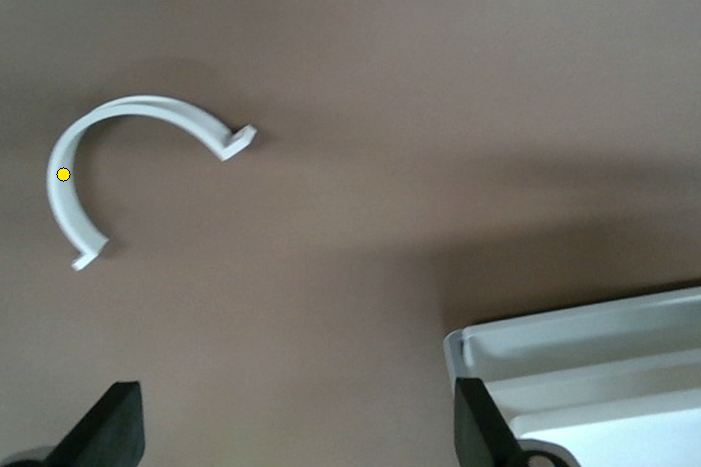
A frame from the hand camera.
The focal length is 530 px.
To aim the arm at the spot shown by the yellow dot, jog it 8.2 inches left and 2.0 inches up.
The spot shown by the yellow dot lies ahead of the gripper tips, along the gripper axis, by 10.3 inches.
